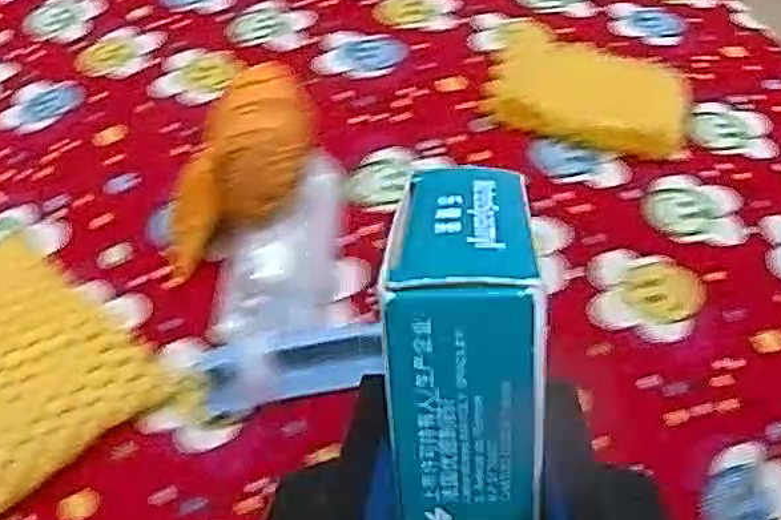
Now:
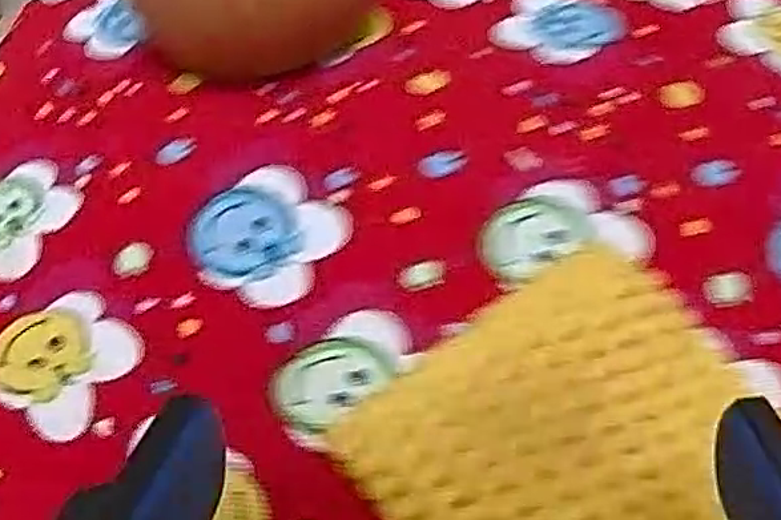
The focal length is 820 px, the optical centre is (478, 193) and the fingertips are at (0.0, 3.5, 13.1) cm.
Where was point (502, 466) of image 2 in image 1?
out of view
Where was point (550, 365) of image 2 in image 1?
out of view
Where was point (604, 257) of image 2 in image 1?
[20, 247]
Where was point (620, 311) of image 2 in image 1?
[25, 277]
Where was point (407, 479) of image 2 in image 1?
out of view
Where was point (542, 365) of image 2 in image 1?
out of view
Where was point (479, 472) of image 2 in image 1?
out of view
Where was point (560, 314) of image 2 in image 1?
out of view
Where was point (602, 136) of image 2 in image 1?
[49, 174]
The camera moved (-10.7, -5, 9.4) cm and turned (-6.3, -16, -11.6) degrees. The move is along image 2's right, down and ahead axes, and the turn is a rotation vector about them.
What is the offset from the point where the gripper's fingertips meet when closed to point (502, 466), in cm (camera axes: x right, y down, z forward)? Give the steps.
Match in image 1: out of view, so can't triangulate
Estimated depth ≈ 14.3 cm
Right of the camera ≈ 0.4 cm
Down from the camera ≈ 5.0 cm
Offset = (right, down, depth) - fingertips = (0.4, 5.0, 14.3) - (0.0, 3.5, 13.1) = (0.4, 1.5, 1.2) cm
Between the fingers? maybe
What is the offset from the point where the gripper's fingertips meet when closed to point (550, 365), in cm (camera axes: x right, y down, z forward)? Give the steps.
Match in image 1: out of view, so can't triangulate
Estimated depth ≈ 15.6 cm
Right of the camera = (x - centre x) · depth / focal length = (550 - 478) · 15.6 / 820 = 1.4 cm
Down from the camera = (y - centre y) · depth / focal length = (365 - 193) · 15.6 / 820 = 3.3 cm
Offset = (right, down, depth) - fingertips = (1.4, 3.3, 15.6) - (0.0, 3.5, 13.1) = (1.4, -0.2, 2.5) cm
Between the fingers? no
